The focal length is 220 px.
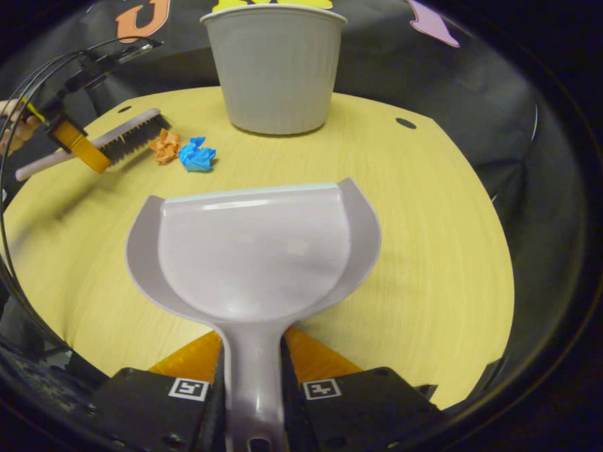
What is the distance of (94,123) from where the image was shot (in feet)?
1.51

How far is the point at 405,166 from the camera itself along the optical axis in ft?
1.08

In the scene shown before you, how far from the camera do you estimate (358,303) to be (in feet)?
0.64

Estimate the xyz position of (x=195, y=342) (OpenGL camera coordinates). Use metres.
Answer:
(-0.057, -0.076, -0.100)

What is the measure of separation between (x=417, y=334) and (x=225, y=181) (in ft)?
1.00

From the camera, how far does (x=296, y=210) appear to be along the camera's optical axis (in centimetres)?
20.2

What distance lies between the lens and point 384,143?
0.36 metres

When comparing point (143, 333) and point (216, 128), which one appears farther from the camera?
point (216, 128)

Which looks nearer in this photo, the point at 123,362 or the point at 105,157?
the point at 123,362

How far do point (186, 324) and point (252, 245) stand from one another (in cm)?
10.3

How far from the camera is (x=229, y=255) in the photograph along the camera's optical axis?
174 millimetres

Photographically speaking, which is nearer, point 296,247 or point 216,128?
point 296,247

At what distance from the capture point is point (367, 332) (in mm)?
177

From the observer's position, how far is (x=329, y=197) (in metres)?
0.21

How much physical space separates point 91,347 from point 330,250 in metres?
0.28

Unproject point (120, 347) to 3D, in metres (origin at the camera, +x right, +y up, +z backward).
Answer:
(-0.168, -0.134, -0.129)

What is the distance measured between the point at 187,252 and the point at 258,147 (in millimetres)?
225

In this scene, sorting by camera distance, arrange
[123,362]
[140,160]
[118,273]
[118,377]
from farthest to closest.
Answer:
1. [140,160]
2. [118,273]
3. [123,362]
4. [118,377]

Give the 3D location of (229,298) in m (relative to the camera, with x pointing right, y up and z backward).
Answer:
(-0.052, -0.061, -0.152)

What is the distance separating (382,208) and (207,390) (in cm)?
26.9

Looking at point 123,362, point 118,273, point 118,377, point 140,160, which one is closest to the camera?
point 118,377

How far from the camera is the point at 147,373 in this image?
0.05 m

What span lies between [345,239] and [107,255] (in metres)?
0.27
